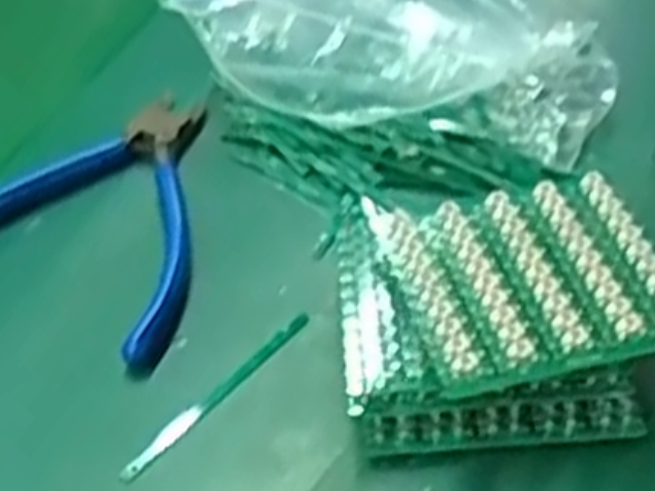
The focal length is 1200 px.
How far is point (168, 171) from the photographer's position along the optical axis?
0.480 m

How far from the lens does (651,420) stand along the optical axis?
14.83 inches

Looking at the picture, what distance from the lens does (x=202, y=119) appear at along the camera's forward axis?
0.513 metres

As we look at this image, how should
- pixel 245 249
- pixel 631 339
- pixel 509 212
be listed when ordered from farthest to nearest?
pixel 245 249 > pixel 509 212 > pixel 631 339

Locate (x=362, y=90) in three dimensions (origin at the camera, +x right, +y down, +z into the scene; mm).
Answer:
(15, -64, 495)

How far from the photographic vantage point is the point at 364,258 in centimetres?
41.0

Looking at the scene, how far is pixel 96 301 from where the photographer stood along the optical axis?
0.442 meters

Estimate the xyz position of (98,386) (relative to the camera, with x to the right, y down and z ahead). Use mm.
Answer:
(-78, 48, 415)

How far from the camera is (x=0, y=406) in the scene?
408 mm

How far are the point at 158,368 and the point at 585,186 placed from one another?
0.530ft

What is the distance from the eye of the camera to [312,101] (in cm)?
50.2

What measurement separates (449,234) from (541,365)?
0.062 meters

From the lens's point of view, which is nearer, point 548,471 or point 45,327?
point 548,471

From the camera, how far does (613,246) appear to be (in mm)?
397

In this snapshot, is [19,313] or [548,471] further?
[19,313]

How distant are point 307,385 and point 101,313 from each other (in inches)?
3.33

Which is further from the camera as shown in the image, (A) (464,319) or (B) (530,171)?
(B) (530,171)

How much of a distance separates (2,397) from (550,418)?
0.183 meters

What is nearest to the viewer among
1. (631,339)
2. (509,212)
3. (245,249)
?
(631,339)

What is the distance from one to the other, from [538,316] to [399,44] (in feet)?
0.590

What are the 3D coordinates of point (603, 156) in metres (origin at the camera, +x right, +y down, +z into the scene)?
(0.112, -0.036, 0.484)

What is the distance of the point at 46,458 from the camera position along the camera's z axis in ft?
1.292

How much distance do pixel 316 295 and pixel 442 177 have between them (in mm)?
78
